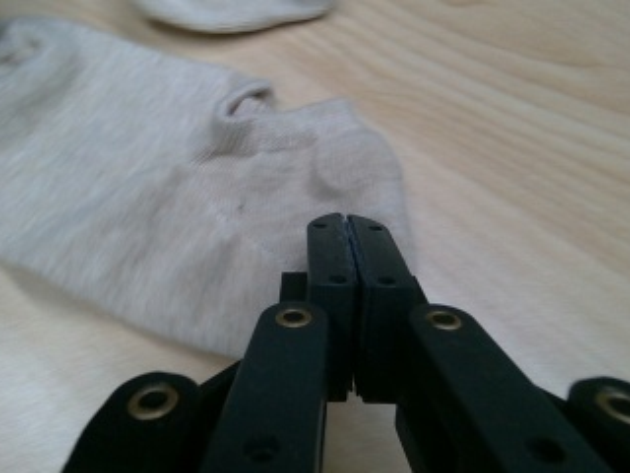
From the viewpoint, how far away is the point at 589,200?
0.134 metres

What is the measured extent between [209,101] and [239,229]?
0.154 feet

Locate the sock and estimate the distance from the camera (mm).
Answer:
[119,168], 113 mm

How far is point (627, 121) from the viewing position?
0.151 meters

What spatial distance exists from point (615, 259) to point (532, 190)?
3.0 cm

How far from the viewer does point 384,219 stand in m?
0.112

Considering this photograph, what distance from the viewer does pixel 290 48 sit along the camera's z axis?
0.154 m

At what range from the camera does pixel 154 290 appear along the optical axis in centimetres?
9.5

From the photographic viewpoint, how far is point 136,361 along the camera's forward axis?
101 millimetres

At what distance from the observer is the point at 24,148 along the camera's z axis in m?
0.124

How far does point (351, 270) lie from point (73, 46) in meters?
0.130

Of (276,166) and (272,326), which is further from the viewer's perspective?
(276,166)

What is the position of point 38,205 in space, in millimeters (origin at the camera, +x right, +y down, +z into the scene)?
(-76, -8, 115)

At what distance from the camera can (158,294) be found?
95 millimetres

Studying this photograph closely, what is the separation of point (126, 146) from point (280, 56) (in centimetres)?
6.7

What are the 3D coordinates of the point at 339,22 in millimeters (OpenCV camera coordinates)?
(9, -81, 163)

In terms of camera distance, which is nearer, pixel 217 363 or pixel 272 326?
pixel 272 326

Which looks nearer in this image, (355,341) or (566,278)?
(355,341)
